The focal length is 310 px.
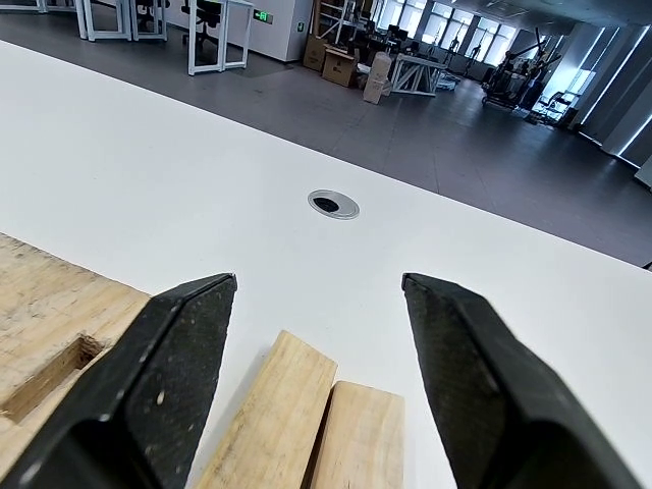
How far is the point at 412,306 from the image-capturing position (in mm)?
96

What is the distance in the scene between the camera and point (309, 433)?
0.433 ft

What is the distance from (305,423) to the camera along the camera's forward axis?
0.135 meters

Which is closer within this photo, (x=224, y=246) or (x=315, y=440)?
(x=315, y=440)

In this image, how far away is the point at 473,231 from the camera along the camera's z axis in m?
0.371

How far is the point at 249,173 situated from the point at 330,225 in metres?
0.116

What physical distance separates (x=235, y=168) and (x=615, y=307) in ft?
1.407

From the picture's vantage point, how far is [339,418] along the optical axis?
0.456 ft

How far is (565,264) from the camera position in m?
0.364

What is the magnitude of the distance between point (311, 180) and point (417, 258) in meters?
0.157

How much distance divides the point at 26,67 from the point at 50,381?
1.717 ft

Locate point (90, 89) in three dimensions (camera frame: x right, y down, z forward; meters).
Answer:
(-0.308, -0.233, 0.410)

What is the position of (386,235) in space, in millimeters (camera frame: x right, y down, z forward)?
(66, -29, 315)

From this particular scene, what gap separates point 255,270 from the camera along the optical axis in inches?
9.04

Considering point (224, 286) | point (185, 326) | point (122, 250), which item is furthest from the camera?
point (122, 250)

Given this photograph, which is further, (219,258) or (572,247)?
(572,247)

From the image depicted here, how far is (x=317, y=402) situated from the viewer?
14.3 cm

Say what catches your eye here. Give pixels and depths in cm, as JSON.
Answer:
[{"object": "white table", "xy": [154, 143], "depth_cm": 34.1}, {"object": "slotted seat board", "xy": [51, 307], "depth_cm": 14.0}]
